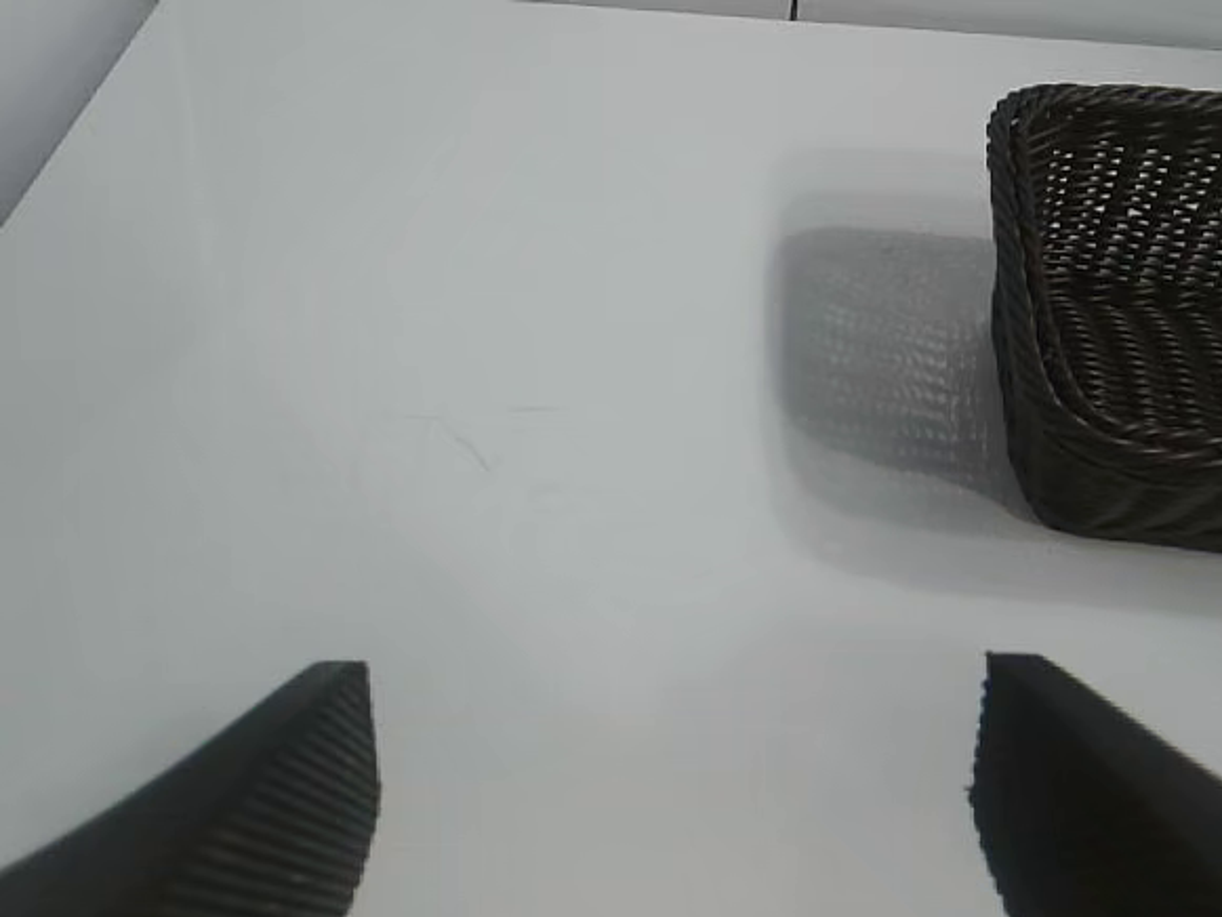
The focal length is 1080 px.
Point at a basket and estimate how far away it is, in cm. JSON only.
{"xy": [1170, 306], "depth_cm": 50.6}
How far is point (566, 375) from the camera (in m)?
0.47
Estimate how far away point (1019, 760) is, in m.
0.11
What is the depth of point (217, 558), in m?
0.40
